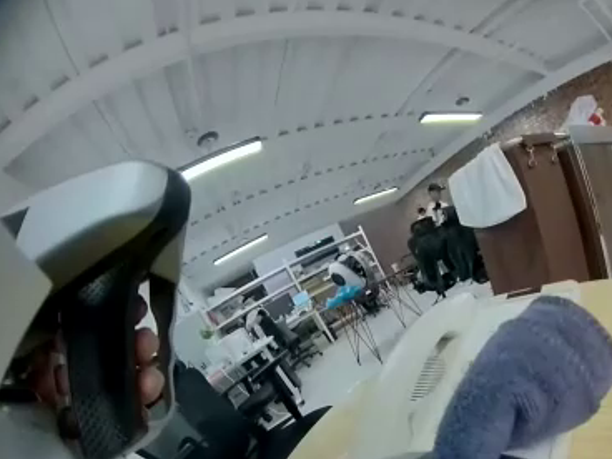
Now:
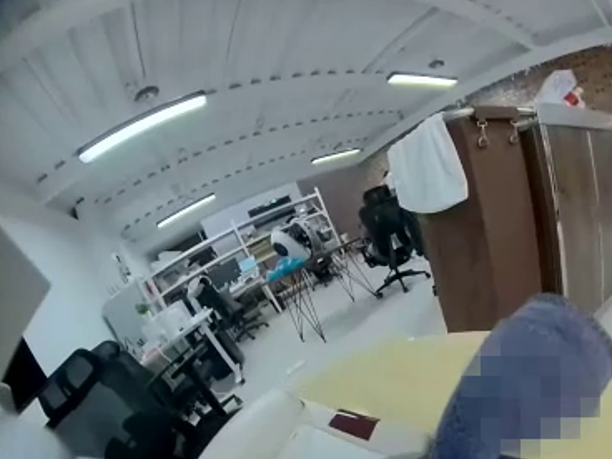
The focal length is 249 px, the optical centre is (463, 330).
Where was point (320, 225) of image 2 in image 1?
[366, 260]
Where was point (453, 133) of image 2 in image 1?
[509, 158]
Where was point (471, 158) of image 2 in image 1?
[525, 176]
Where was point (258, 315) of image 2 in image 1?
[312, 345]
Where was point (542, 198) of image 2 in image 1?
[584, 211]
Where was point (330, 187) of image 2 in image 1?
[371, 225]
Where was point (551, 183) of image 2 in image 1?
[589, 197]
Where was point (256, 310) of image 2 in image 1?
[310, 341]
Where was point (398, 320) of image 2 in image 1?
hidden
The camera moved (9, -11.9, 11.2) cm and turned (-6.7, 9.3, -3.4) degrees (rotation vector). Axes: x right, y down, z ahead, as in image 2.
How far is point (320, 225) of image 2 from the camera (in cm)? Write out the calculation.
In image 1: (366, 260)
Lens distortion: too large to triangulate
Depth by eye ≈ 454.1 cm
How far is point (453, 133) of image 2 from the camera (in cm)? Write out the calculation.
In image 1: (509, 158)
Lens distortion: too large to triangulate
Depth by eye ≈ 50.6 cm
